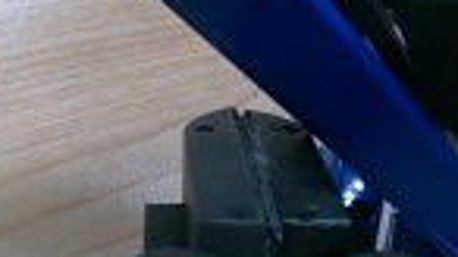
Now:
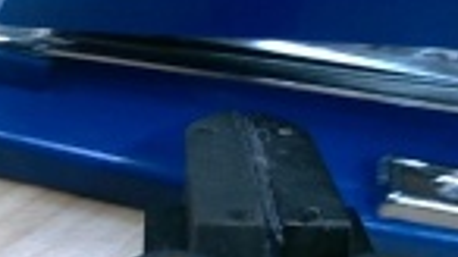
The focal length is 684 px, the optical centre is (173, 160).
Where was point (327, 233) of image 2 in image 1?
on the gripper
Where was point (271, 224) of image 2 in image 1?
on the gripper
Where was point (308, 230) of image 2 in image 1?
on the gripper
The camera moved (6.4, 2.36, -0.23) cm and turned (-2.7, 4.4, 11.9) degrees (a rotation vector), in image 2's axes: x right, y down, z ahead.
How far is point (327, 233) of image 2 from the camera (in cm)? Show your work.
Match in image 1: it moves with the camera, so can't triangulate
Depth by eye ≈ 6.2 cm
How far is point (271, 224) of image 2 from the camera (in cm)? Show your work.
Match in image 1: it moves with the camera, so can't triangulate
Depth by eye ≈ 6.2 cm
